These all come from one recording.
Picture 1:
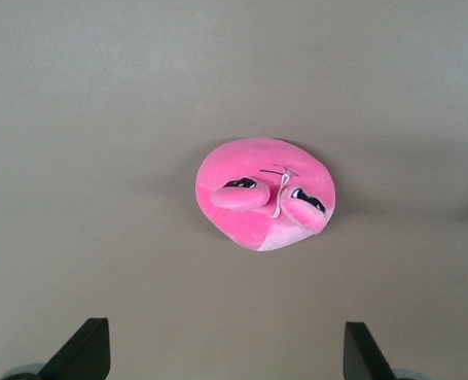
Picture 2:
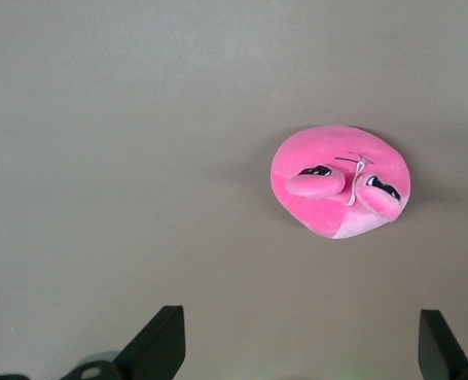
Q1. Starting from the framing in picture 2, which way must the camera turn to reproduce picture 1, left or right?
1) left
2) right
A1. 2)

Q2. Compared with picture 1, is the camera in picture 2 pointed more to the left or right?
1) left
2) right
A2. 1)

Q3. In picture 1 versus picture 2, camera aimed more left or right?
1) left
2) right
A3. 2)

